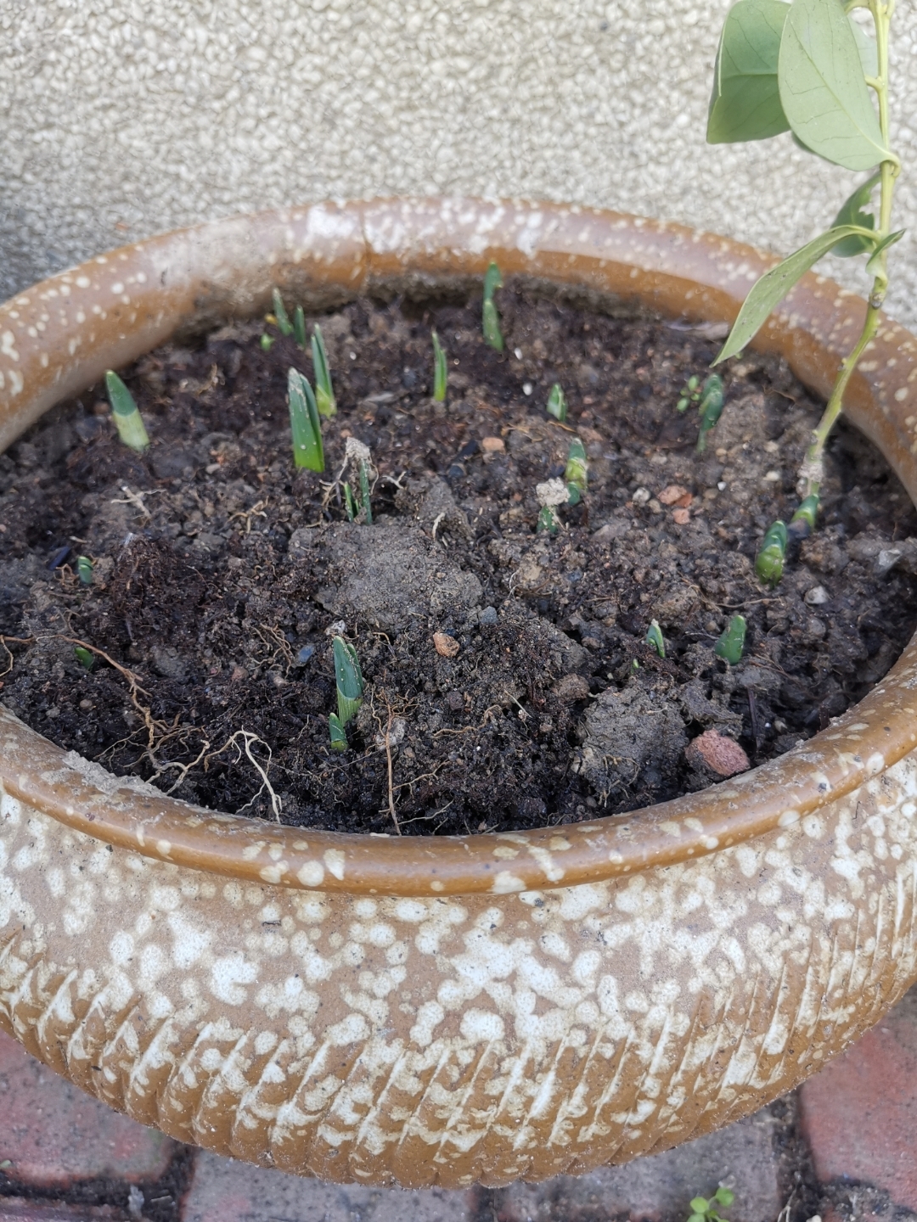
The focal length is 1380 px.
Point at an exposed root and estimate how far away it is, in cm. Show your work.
Location: (255, 763)
Opposite edges: (233, 735), (279, 821)
Size in pixels = sqrt((279 - 233)**2 + (821 - 735)**2) = 98 px
Physical size ~ 3.6 cm
Distance from the camera = focal length * physical size / size in pixels = 1380 * 3.6 / 98 = 50.7 cm
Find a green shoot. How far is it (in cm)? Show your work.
Location: (305, 423)
Opposite edges: (295, 369), (313, 469)
Size in pixels = sqrt((313 - 295)**2 + (469 - 369)**2) = 102 px
Physical size ~ 4.3 cm
Distance from the camera = focal length * physical size / size in pixels = 1380 * 4.3 / 102 = 58.2 cm
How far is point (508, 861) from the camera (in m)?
0.424
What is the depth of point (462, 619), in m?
0.543
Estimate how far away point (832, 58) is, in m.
0.462
